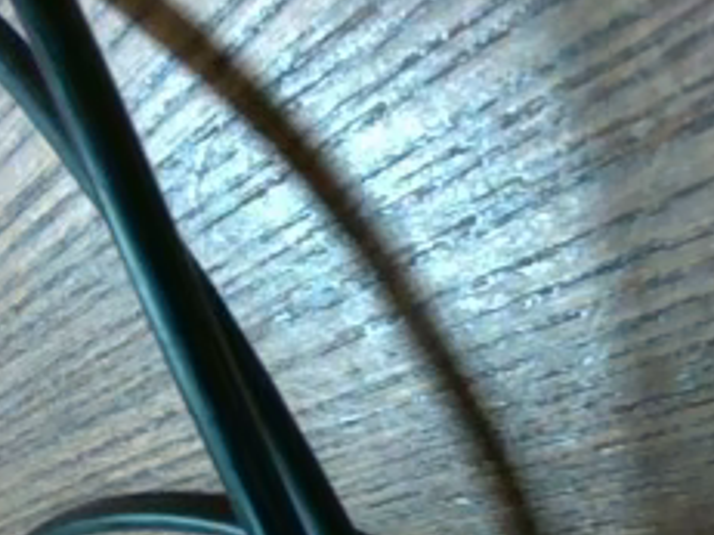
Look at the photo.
measured depth of the point at (x=647, y=88) = 0.065 m
measured depth of the point at (x=465, y=419) = 0.082 m
measured depth of the point at (x=471, y=459) = 0.083 m
